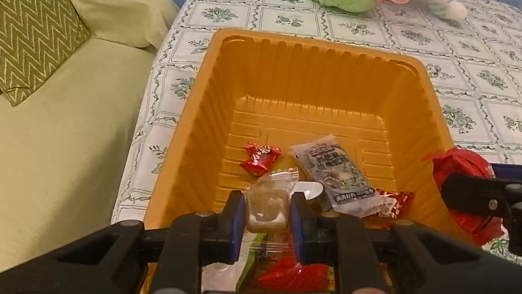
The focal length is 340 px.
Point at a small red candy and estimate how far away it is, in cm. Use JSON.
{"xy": [259, 156], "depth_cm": 28.1}
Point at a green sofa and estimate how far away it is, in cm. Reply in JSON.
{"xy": [27, 124], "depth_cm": 73.3}
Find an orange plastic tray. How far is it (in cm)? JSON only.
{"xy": [315, 83], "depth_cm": 34.7}
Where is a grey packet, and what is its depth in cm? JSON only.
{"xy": [331, 168], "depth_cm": 26.9}
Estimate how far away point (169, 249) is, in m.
0.078
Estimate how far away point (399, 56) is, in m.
0.333
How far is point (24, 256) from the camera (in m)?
0.513
